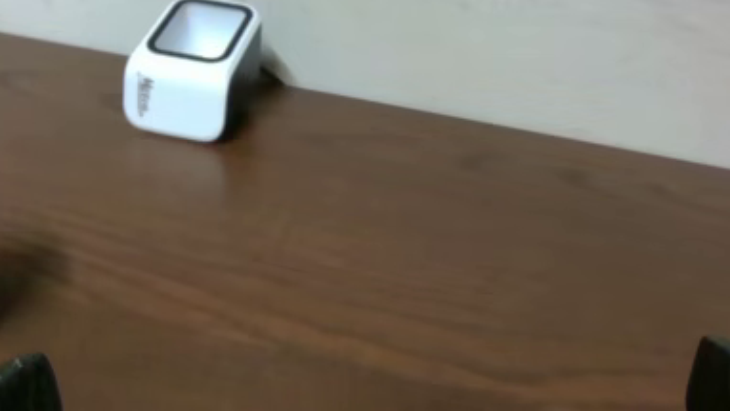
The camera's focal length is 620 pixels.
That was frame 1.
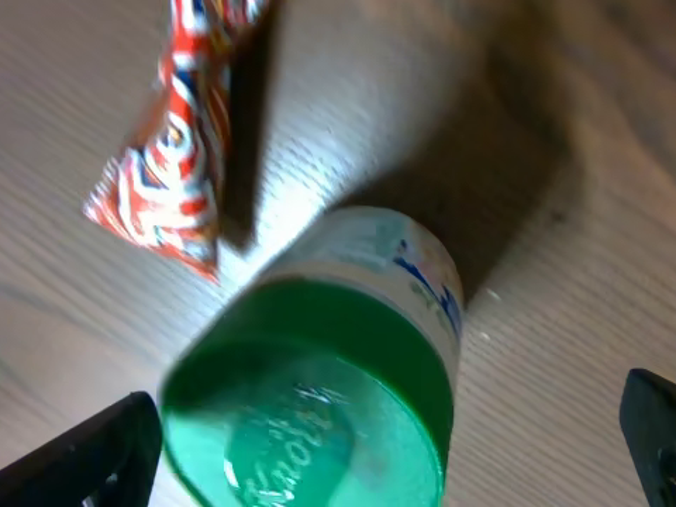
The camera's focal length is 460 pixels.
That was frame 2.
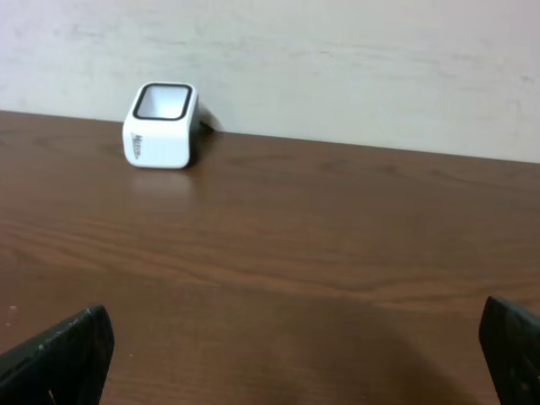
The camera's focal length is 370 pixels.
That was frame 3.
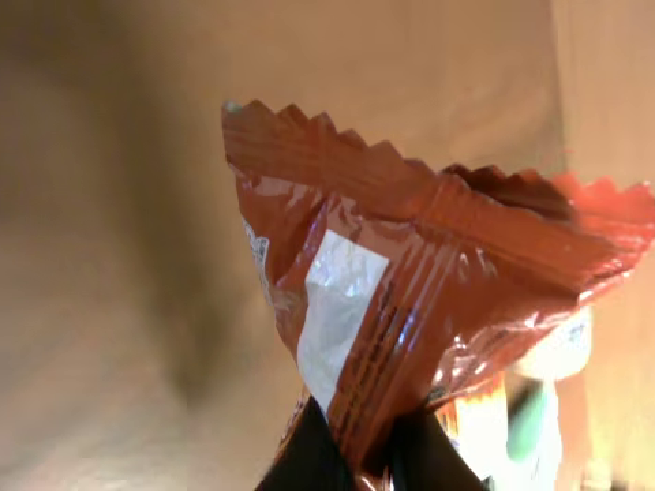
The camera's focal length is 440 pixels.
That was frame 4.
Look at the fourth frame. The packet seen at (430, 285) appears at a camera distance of 72 mm.
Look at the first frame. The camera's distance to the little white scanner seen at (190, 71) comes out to 482 mm.
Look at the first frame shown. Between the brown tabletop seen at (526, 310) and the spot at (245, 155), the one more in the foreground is the brown tabletop seen at (526, 310).
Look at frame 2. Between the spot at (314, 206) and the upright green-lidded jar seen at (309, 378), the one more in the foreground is the upright green-lidded jar seen at (309, 378).
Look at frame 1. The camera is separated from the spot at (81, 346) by 313 mm.
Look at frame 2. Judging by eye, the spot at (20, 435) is 273 mm from the camera.
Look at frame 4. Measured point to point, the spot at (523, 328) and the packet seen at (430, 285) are 19 mm apart.
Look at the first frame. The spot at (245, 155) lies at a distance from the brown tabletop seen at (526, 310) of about 249 mm.
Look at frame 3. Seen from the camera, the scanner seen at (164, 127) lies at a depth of 484 mm.
